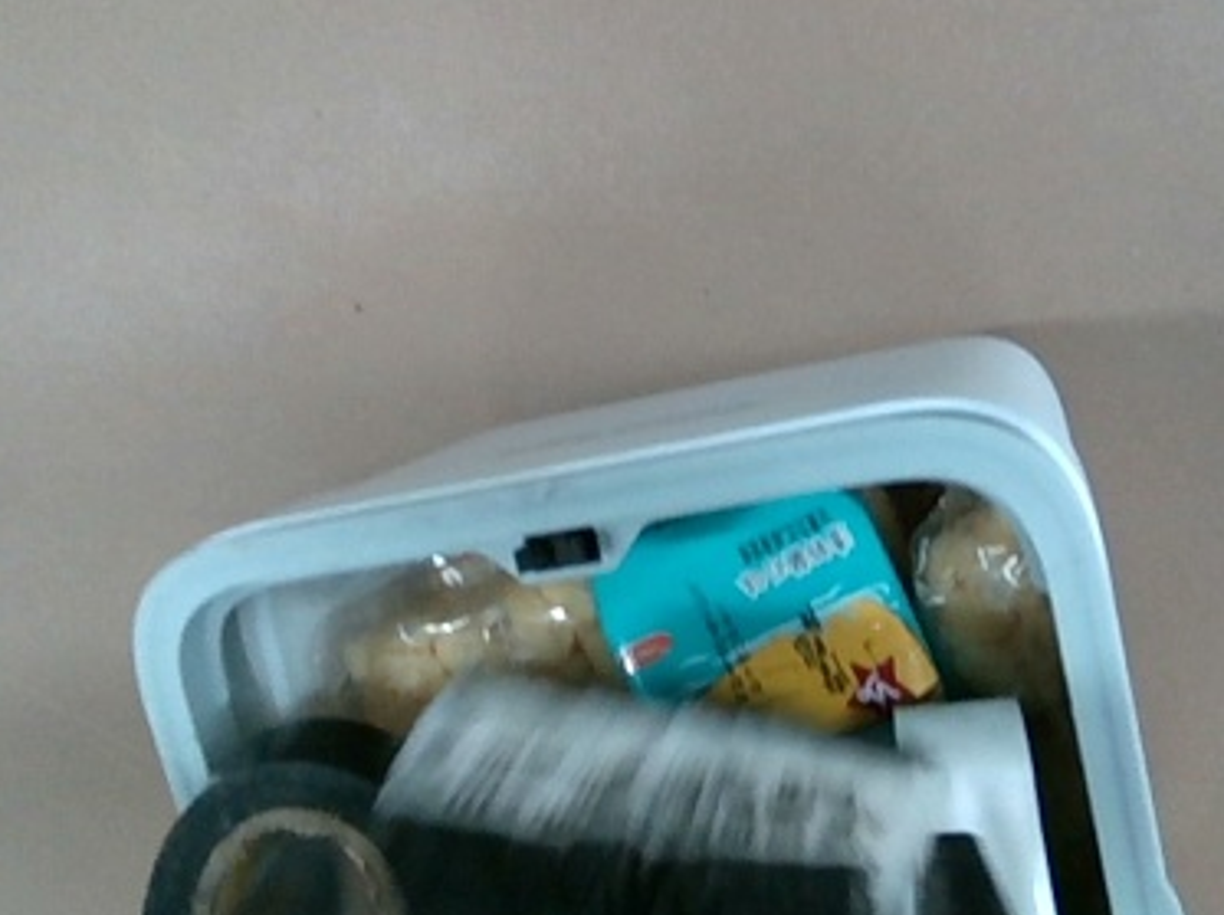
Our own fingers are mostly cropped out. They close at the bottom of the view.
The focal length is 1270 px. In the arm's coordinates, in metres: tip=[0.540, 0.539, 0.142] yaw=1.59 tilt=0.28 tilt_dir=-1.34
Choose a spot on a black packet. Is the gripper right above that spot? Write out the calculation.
Black packet: pixel (677, 910)
Going straight down, the gripper lands at: (665, 823)
Gap right in the image ≈ 0.003 m
Gap up in the image ≈ -0.011 m
Image right, in the arm's axes = (cos(yaw), sin(yaw)) = (cos(1.59), sin(1.59)) = (-0.019, 1.000)
Image up, in the arm's axes = (-sin(yaw), cos(yaw)) = (-1.000, -0.019)
Move = gap right × image right + gap up × image up = 0.003 × (-0.019, 1.000) + (-0.011) × (-1.000, -0.019) = (0.011, 0.003) m
Target = tip + move = (0.540, 0.539) + (0.011, 0.003) = (0.551, 0.542) m
Length of the move = √(0.011² + 0.003²) = 0.011 m
Lined up (within 0.02 m)? 0.011 < 0.02, so yes
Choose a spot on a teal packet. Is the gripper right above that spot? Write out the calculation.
Teal packet: pixel (756, 614)
Going straight down, the gripper lands at: (665, 823)
Gap right in the image ≈ 0.006 m
Gap up in the image ≈ 0.022 m
Image right, in the arm's axes = (cos(yaw), sin(yaw)) = (cos(1.59), sin(1.59)) = (-0.019, 1.000)
Image up, in the arm's axes = (-sin(yaw), cos(yaw)) = (-1.000, -0.019)
Move = gap right × image right + gap up × image up = 0.006 × (-0.019, 1.000) + 0.022 × (-1.000, -0.019) = (-0.022, 0.006) m
Target = tip + move = (0.540, 0.539) + (-0.022, 0.006) = (0.518, 0.545) m
Length of the move = √((-0.022)² + 0.006²) = 0.023 m
Lined up (within 0.02 m)? 0.023 ≥ 0.02, so no
